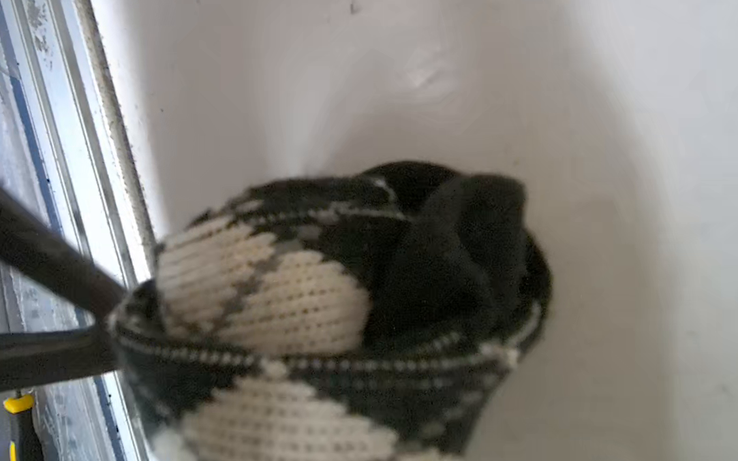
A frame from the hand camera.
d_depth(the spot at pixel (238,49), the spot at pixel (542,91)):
3.5 cm
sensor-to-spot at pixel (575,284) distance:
8.9 cm
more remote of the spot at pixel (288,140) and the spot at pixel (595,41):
the spot at pixel (288,140)
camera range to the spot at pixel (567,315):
9.1 cm
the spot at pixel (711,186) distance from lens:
7.6 cm
